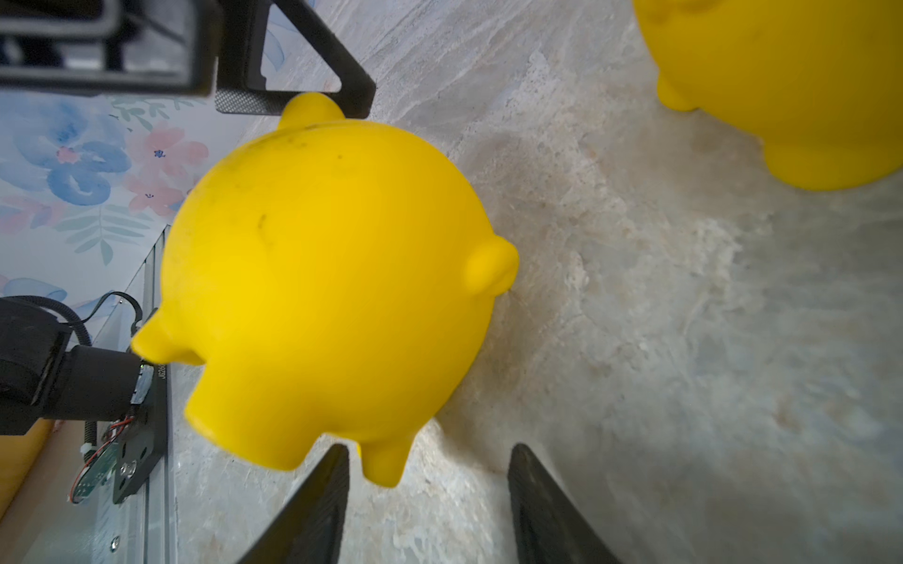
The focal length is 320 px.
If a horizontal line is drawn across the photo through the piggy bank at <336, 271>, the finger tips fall below it.
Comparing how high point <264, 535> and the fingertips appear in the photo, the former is lower.
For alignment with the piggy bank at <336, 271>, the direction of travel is left.
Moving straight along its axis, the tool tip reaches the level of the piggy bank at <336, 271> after 0.005 m.
